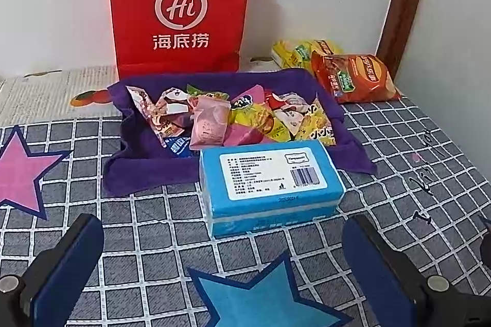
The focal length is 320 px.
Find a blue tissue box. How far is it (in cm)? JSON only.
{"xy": [255, 187], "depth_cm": 33.6}
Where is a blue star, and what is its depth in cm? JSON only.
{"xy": [260, 326], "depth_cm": 26.3}
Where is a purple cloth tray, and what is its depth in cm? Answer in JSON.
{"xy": [143, 164], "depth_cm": 37.9}
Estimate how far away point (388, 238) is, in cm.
35.4
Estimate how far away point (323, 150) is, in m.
0.386
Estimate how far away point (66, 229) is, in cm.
32.8
